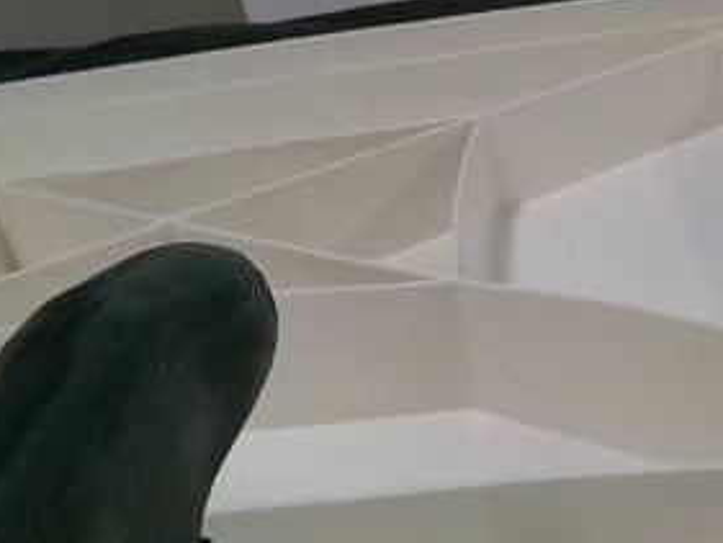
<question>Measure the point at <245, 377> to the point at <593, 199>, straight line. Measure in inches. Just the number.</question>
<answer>8.8</answer>
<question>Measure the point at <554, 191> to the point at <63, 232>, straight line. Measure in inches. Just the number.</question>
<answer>6.2</answer>
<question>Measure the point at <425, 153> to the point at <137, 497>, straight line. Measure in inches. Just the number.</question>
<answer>9.7</answer>
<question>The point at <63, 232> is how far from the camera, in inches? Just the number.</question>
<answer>13.5</answer>
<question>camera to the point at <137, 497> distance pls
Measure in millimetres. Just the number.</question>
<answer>76</answer>
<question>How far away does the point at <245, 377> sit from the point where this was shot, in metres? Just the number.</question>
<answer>0.098</answer>
